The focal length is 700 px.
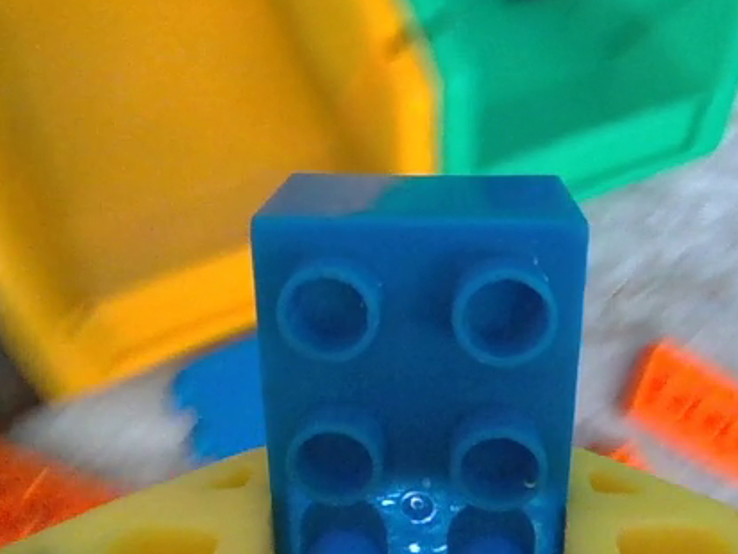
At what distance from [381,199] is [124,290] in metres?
0.144

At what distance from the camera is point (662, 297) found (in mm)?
277

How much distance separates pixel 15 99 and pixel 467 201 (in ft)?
0.701

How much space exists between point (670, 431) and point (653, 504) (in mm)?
205

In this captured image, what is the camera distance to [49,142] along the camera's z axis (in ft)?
0.774

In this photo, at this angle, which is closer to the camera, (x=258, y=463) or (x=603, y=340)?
(x=258, y=463)

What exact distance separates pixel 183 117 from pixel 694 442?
0.221 meters

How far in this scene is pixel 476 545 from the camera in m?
0.070

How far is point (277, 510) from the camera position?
0.075 m

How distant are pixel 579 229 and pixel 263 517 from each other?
0.043 meters

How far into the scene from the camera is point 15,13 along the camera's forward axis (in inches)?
9.43

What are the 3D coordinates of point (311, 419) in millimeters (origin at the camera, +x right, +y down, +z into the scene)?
(-5, 13, 68)

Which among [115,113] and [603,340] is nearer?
[115,113]

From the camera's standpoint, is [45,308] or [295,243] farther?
[45,308]

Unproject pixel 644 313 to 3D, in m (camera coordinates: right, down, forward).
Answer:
(0.110, 0.014, 0.275)

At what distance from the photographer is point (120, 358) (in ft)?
0.662

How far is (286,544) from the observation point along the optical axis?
0.242 feet

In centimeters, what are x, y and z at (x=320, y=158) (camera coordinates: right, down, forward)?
(-1.7, -4.3, 25.4)

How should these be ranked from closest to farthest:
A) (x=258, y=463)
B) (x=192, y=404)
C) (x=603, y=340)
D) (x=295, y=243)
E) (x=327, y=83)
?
(x=295, y=243) < (x=258, y=463) < (x=192, y=404) < (x=327, y=83) < (x=603, y=340)

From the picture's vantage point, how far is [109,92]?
0.243 meters

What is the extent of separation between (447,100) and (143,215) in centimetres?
11.3

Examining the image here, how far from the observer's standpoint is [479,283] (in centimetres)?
6.1

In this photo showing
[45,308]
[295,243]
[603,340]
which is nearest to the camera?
[295,243]
